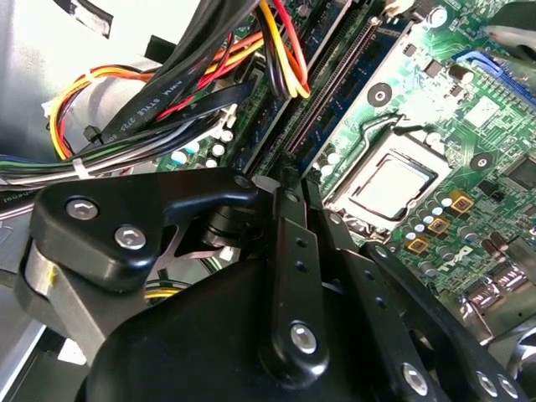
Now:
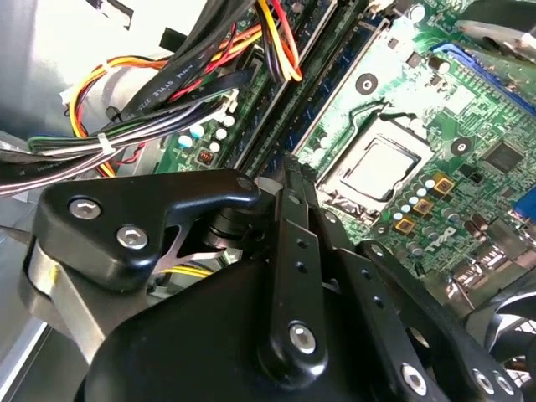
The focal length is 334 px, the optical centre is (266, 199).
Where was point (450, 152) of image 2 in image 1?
[470, 168]
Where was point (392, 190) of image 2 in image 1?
[405, 208]
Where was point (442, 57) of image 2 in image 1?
[464, 65]
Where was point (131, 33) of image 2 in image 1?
[112, 41]
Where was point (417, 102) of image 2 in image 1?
[435, 114]
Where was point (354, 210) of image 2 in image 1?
[363, 229]
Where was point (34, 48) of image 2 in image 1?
[13, 55]
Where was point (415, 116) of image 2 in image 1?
[433, 130]
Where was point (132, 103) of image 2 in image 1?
[114, 122]
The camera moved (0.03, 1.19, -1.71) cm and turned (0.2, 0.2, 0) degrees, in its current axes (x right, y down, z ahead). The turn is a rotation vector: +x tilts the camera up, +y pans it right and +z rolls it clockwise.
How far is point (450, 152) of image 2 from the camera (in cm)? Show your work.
In image 1: (470, 168)
Lens distortion: small
With the camera's turn undone = (470, 168) rotated by (-0.2, -0.2, 0) degrees = (468, 169)
Disparity in x = 468 - 450 = 18 px
Pixels from centre = 468 - 266 = 202 px
Depth = (focal length × move right - pixels from centre × move ahead) / disparity = (334 × 0.03 - 202 × (-1.71)) / 18 = (10.02 - (-345.42)) / 18 = 355.44 / 18 = 19.7 cm
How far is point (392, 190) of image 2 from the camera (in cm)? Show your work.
In image 1: (405, 208)
Lens distortion: small
With the camera's turn undone = (405, 208) rotated by (-0.2, -0.2, 0) degrees = (404, 209)
Disparity in y = 209 - 190 = 19 px
Pixels from centre = 209 - 199 = 10 px
Depth = (focal length × move down - pixels from centre × move ahead) / disparity = (334 × 1.19 - 10 × (-1.71)) / 19 = (397.46 - (-17.1)) / 19 = 414.56 / 19 = 21.8 cm
